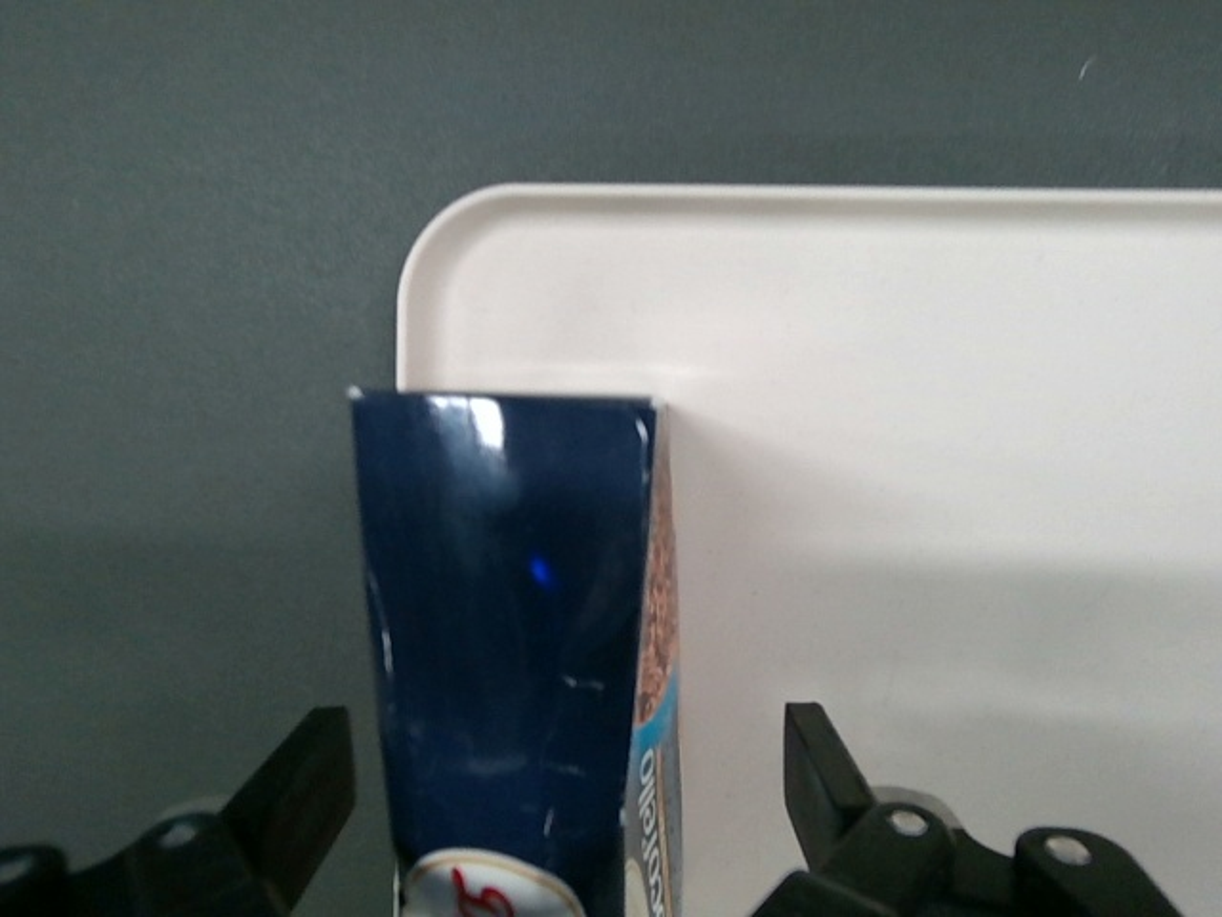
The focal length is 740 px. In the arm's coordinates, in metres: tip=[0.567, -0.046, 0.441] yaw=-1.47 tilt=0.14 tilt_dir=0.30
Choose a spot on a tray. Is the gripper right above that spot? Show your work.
Tray: at (917, 421)
Where the gripper would land: (561, 705)
Error right in the picture ≈ 0.090 m
Error up in the picture ≈ 0.062 m
Picture right, in the arm's axes = (cos(yaw), sin(yaw)) = (cos(-1.47), sin(-1.47)) = (0.101, -0.995)
Picture up, in the arm's axes = (-sin(yaw), cos(yaw)) = (0.995, 0.101)
Move = error right × picture right + error up × picture up = 0.090 × (0.101, -0.995) + 0.062 × (0.995, 0.101) = (0.071, -0.083) m
New position = tip + move = (0.567, -0.046) + (0.071, -0.083) = (0.638, -0.129) m
Length of the move = √(0.071² + (-0.083)²) = 0.109 m
Lined up (within 0.02 m)? 0.109 ≥ 0.02, so no
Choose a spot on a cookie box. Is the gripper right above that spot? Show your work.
Cookie box: at (510, 631)
Where the gripper would land: (561, 705)
Error right in the picture ≈ -0.007 m
Error up in the picture ≈ 0.023 m
Picture right, in the arm's axes = (cos(yaw), sin(yaw)) = (cos(-1.47), sin(-1.47)) = (0.101, -0.995)
Picture up, in the arm's axes = (-sin(yaw), cos(yaw)) = (0.995, 0.101)
Move = error right × picture right + error up × picture up = -0.007 × (0.101, -0.995) + 0.023 × (0.995, 0.101) = (0.022, 0.009) m
New position = tip + move = (0.567, -0.046) + (0.022, 0.009) = (0.589, -0.037) m
Length of the move = √(0.022² + 0.009²) = 0.024 m
Lined up (within 0.02 m)? 0.024 ≥ 0.02, so no
